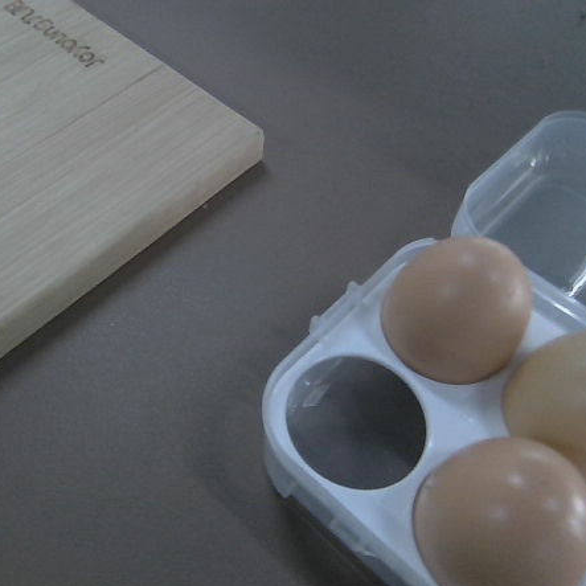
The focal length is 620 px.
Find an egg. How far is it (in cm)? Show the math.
Position in the image: (455, 310)
Opposite edges: (424, 376), (492, 241)
Apparent size = sqrt((492 - 424)^2 + (376 - 241)^2) = 151 px
Real size: about 4.5 cm
Depth = focal length * real size / apparent size = 620 * 4.5 / 151 = 18.5 cm
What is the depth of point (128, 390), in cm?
22.2
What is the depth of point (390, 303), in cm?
19.4
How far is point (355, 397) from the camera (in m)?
0.22
